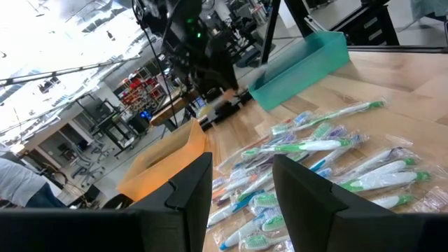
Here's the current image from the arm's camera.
What's the straight-line gap from fingertip to the toothbrush at (x=397, y=165)?
(A) 22.6 cm
(B) 33.1 cm
(A)

